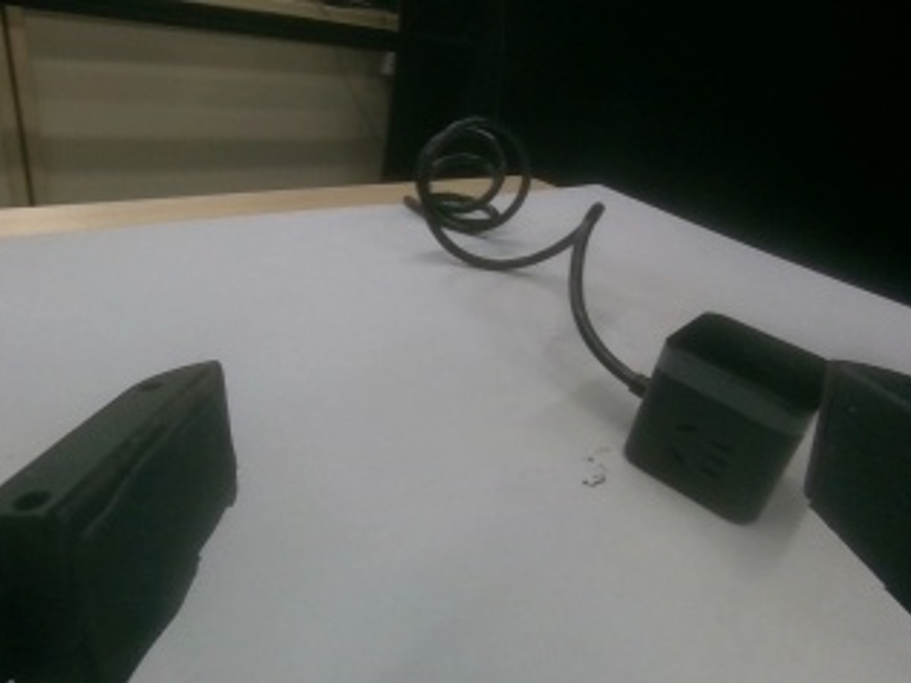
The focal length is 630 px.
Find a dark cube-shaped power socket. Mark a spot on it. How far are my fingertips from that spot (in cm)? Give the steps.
Where the fingertips would meet: at (509, 387), depth ≈ 11.4 cm
Dark cube-shaped power socket: at (733, 393), depth ≈ 23.0 cm
Ahead = object depth - fingertip depth = 23.0 - 11.4 = 11.6 cm
Right of the fingertips ≈ 9.3 cm
Down from the fingertips ≈ 1.0 cm
Total distance = √(ahead² + right² + down²) = √(11.6² + 9.3² + 1.0²) = 14.9 cm
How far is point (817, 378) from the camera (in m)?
0.241
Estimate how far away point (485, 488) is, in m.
0.238
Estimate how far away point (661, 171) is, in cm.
102.6
